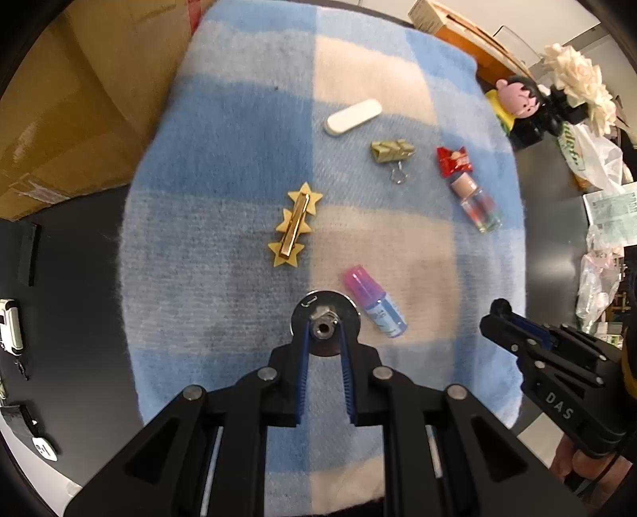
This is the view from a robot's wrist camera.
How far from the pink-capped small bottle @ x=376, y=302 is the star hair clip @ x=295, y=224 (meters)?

They're about 0.073 meters apart.

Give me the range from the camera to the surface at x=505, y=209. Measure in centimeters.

About 21.4 centimeters.

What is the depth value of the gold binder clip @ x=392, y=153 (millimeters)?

It's roughly 176 millimeters from the lens.

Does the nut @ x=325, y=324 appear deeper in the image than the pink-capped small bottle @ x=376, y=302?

No

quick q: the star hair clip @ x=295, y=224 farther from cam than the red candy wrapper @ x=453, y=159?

No

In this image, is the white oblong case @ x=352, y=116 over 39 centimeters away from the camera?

No

